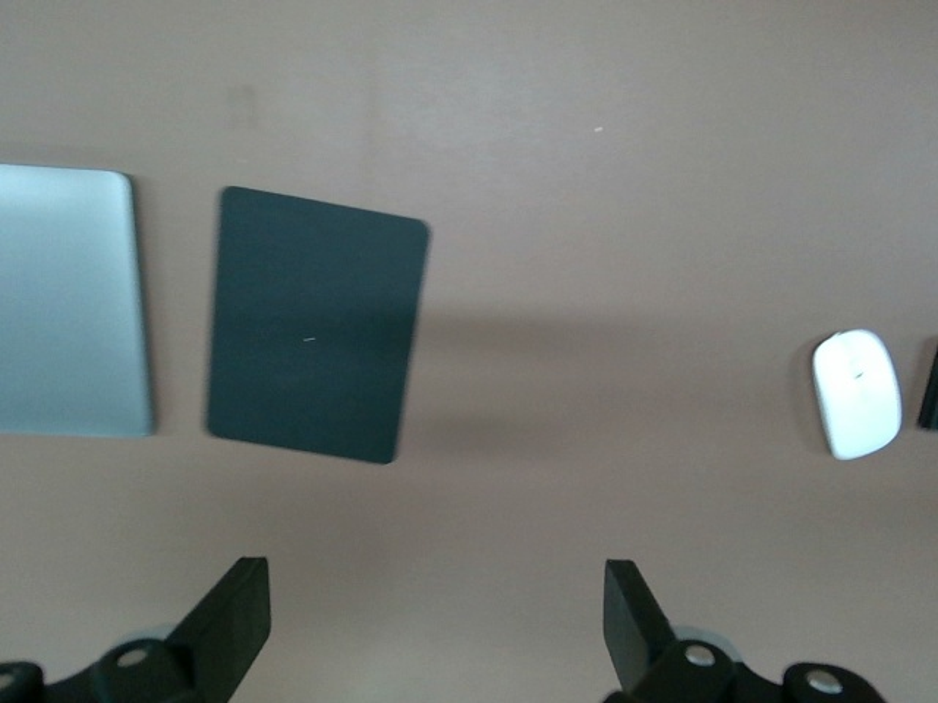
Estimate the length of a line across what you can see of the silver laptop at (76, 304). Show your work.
Real size ≈ 20.9 cm
Endpoints: (76, 169), (76, 434)
Size in the image = 434 − 169 = 265 px
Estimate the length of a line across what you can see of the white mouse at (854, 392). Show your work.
Real size ≈ 6.3 cm
Endpoints: (819, 402), (898, 382)
Size in the image = √((898 − 819)² + (402 − 382)²) = 81 px
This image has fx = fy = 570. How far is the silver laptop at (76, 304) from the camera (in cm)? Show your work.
Depth = focal length × real size ÷ size in the image = 570 × 20.9 ÷ 265 = 45.0 cm
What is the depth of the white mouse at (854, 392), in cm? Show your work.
Depth = focal length × real size ÷ size in the image = 570 × 6.3 ÷ 81 = 44.3 cm
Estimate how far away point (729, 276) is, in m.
0.45
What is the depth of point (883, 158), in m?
0.43
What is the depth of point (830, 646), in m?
0.55
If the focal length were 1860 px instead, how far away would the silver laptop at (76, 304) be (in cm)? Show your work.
Depth = focal length × real size ÷ size in the image = 1860 × 20.9 ÷ 265 = 146.7 cm
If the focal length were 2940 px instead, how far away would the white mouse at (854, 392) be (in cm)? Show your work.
Depth = focal length × real size ÷ size in the image = 2940 × 6.3 ÷ 81 = 228.7 cm
